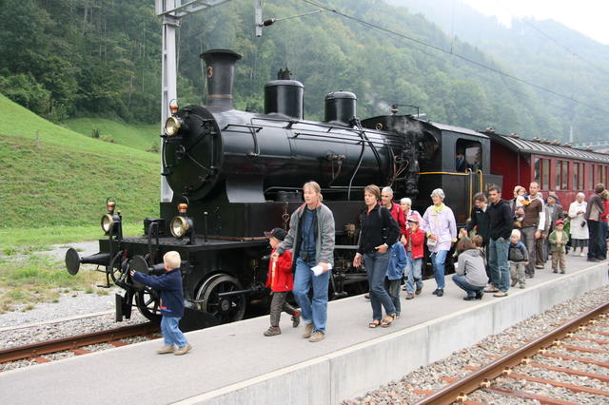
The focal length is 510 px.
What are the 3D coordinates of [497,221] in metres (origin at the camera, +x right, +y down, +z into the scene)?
(2.82, 0.29, 7.50)

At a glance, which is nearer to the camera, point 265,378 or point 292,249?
point 265,378

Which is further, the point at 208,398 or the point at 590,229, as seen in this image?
the point at 590,229

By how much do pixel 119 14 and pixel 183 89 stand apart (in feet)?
49.7

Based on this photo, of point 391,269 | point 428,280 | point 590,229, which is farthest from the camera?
point 590,229

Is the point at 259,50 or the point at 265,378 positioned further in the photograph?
the point at 259,50

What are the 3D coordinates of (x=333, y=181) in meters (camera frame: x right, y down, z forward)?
(0.46, -0.34, 8.11)

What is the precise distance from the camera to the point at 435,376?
5207mm

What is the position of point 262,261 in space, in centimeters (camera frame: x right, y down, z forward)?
(-56, 79, 676)

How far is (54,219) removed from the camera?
20.1m

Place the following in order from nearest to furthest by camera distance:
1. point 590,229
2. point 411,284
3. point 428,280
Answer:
point 411,284 → point 428,280 → point 590,229

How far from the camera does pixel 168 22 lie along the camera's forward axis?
10.4 metres

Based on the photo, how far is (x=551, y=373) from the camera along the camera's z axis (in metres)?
5.57

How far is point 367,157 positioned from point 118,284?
4.63m

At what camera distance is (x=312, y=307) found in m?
5.15

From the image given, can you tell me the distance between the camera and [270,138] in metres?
7.18

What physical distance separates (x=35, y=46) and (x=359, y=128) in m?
54.6

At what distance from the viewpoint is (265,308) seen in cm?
711

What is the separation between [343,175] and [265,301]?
2.55m

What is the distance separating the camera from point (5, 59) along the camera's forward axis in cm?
5097

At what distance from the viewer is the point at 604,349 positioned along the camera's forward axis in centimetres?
660

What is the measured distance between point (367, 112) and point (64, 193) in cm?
5291

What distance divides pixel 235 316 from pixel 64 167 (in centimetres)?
2115
